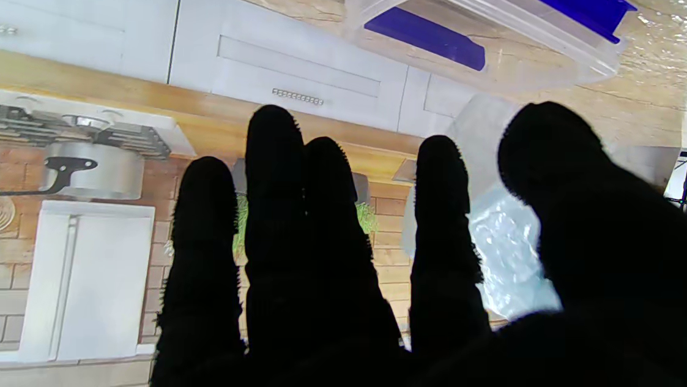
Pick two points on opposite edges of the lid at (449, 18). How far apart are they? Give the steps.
Physical size ≈ 20.1 cm
Edges: (345, 18), (622, 18)
Size in pixels = 622 - 345 = 277 px
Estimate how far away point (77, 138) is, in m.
0.380
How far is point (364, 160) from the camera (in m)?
0.551
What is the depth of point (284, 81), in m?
0.481
